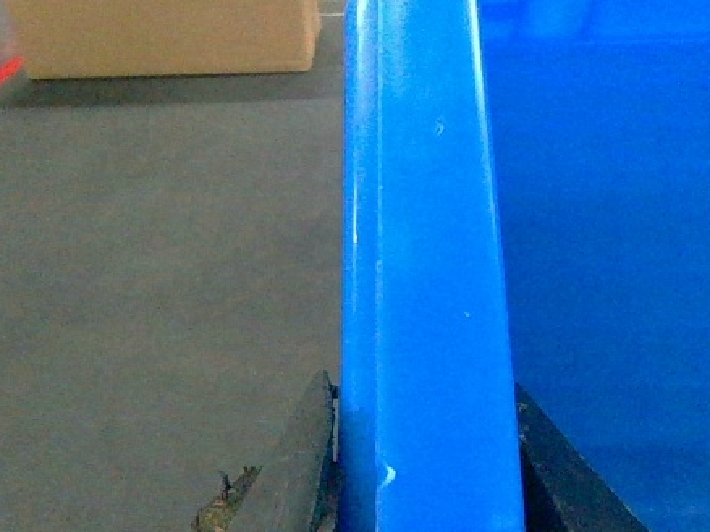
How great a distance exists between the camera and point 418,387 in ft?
0.239

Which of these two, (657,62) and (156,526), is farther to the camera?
(156,526)

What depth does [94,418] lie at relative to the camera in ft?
1.523

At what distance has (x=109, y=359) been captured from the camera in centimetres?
51.6

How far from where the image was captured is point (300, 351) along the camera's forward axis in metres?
0.514

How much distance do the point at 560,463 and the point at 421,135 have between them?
0.044m

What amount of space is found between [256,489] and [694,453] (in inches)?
7.79

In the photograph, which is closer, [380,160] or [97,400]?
[380,160]

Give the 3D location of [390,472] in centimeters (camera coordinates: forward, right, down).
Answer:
(6.8, 0.4, 2.1)

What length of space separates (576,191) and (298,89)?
804 millimetres

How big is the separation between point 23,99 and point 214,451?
814 millimetres

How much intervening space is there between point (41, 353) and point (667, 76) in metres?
0.480

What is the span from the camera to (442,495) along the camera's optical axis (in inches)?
2.69

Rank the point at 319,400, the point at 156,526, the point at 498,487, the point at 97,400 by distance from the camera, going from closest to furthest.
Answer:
1. the point at 498,487
2. the point at 319,400
3. the point at 156,526
4. the point at 97,400

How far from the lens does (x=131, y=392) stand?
0.485 meters

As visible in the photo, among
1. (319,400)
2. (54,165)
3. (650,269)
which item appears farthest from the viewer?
(54,165)

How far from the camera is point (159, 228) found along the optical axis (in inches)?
27.01

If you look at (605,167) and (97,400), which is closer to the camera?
(605,167)

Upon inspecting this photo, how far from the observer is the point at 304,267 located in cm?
61.5

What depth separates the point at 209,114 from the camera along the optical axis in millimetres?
933

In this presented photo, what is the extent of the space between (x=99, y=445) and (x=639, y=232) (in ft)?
1.197

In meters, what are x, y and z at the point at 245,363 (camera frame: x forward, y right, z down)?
(0.507, -0.084, 0.074)

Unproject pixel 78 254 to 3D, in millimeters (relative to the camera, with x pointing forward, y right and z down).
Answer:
(648, -272, -11)
